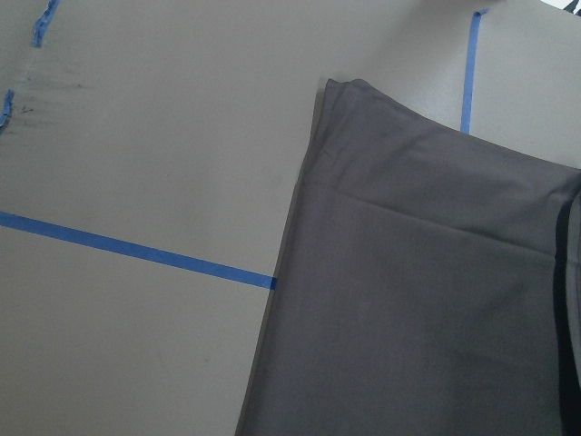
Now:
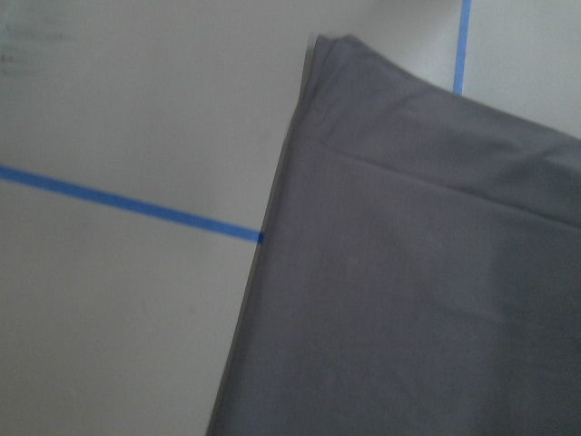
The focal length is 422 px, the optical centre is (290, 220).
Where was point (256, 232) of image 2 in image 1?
[269, 279]
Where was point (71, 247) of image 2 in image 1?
[87, 298]
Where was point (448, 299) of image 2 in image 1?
[460, 342]
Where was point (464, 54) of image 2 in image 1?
[471, 93]
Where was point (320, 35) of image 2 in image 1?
[329, 80]
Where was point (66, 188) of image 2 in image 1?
[83, 239]
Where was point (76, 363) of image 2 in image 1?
[93, 416]
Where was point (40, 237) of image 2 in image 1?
[57, 288]
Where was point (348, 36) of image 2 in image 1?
[357, 80]
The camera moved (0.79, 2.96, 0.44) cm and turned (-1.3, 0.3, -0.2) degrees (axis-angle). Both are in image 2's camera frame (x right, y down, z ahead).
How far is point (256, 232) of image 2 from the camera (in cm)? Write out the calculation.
In image 1: (269, 279)
Lens distortion: small
Without the rotation = (269, 279) rotated by (1.3, -0.3, 0.2) degrees = (267, 269)
Disparity in y = 269 - 232 = 37 px
Pixels from centre = 269 - 220 = 49 px
Depth = (focal length × move down - pixels from centre × move ahead) / disparity = (422 × 2.96 - 49 × 0.44) / 37 = (1249.12 - 21.56) / 37 = 1227.56 / 37 = 33.2 cm
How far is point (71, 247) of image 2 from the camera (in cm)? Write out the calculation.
In image 1: (87, 298)
Lens distortion: small
Without the rotation = (87, 298) rotated by (1.3, -0.3, 0.2) degrees = (85, 288)
Disparity in y = 288 - 247 = 41 px
Pixels from centre = 288 - 220 = 68 px
Depth = (focal length × move down - pixels from centre × move ahead) / disparity = (422 × 2.96 - 68 × 0.44) / 41 = (1249.12 - 29.92) / 41 = 1219.2 / 41 = 29.7 cm
